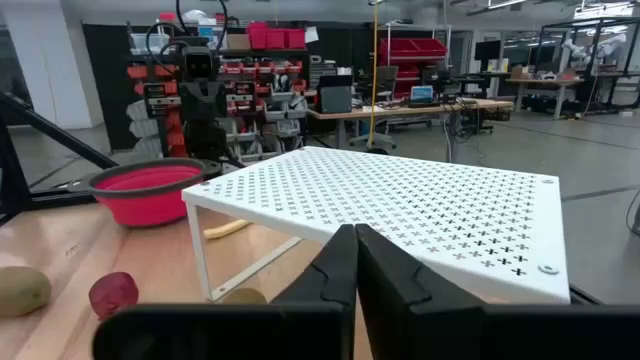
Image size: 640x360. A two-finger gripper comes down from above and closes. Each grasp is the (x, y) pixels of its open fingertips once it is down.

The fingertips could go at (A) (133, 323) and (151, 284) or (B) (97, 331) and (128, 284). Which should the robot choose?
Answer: B

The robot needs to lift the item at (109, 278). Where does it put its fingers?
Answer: [[81, 319], [149, 292]]

